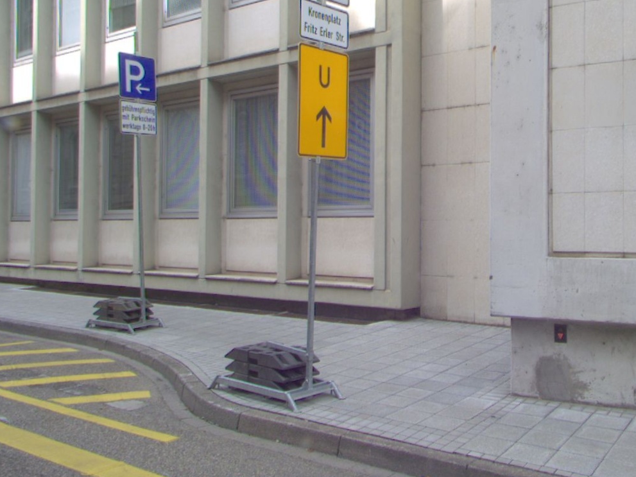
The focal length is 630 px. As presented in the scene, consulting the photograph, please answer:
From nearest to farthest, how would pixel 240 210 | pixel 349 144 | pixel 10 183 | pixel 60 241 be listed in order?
pixel 349 144 < pixel 240 210 < pixel 60 241 < pixel 10 183

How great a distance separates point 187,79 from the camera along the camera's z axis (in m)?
12.1

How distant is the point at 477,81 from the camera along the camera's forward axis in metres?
8.77

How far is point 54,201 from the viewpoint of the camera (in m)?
15.7

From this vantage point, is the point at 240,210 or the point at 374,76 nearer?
the point at 374,76

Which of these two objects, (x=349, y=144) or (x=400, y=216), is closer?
(x=349, y=144)

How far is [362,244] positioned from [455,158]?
196 centimetres

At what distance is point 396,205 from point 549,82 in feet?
13.8

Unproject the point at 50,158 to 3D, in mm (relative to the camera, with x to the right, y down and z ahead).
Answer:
(-6191, -1828, 15688)

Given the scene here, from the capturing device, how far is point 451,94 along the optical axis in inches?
356

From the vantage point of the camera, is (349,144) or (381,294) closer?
(349,144)

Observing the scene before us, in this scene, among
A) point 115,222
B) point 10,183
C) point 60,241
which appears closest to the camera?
point 115,222

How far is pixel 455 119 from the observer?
903 centimetres

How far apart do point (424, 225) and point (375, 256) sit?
0.91m

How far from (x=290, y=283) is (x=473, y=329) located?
3208mm

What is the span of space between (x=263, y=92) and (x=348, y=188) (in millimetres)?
2509

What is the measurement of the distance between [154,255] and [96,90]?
12.1 ft

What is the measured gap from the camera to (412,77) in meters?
9.14

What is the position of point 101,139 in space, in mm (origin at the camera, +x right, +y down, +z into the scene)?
(-4658, -2095, 14458)

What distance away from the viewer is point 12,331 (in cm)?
1047

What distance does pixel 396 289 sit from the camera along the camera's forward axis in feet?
29.8

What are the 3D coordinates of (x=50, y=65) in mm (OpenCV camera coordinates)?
(-6199, -3910, 15621)

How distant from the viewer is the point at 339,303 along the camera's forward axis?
9752mm
